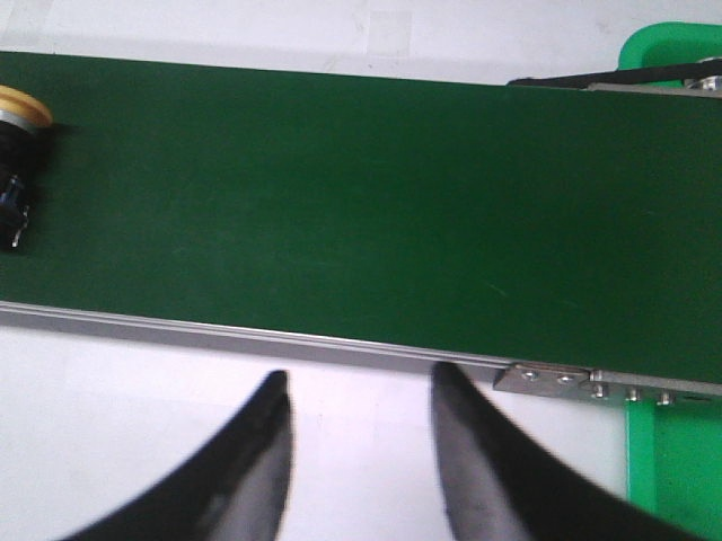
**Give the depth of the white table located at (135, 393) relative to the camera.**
0.32 m

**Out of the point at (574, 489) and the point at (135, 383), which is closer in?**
The point at (574, 489)

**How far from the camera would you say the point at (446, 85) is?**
0.31 m

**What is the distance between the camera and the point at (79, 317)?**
0.28 m

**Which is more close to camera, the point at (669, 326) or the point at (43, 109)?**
The point at (669, 326)

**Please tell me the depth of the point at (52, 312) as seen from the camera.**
0.28 m

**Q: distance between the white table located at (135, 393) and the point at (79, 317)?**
0.07 m

